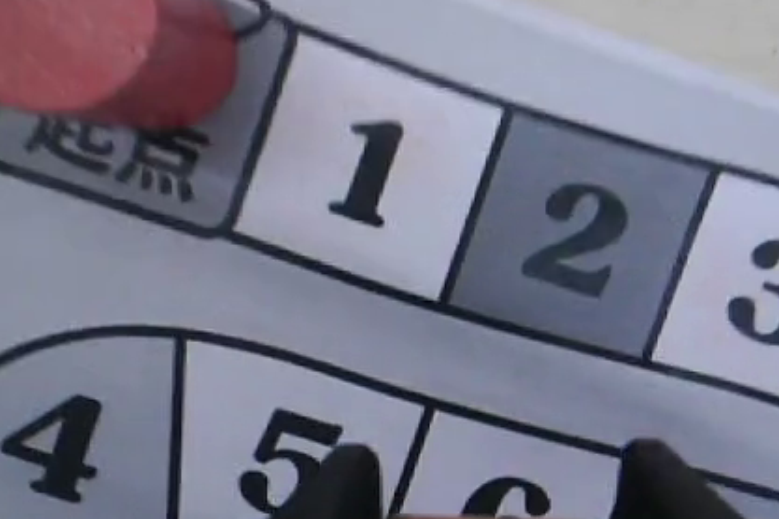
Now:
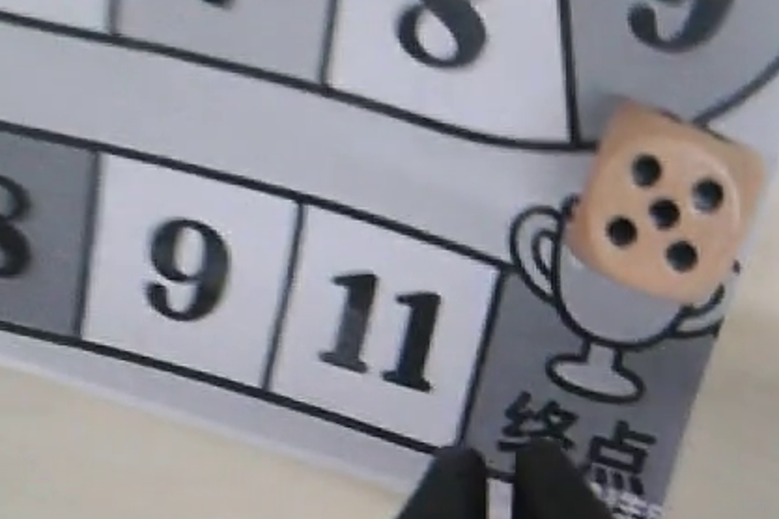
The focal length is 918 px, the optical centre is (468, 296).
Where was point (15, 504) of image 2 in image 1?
out of view
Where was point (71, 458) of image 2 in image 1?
out of view
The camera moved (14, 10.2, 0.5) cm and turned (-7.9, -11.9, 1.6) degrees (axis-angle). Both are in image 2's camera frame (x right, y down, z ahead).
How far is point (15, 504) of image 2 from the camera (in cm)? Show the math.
In image 1: out of view, so can't triangulate
Depth ≈ 23.3 cm
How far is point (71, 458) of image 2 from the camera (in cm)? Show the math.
In image 1: out of view, so can't triangulate
Depth ≈ 22.8 cm
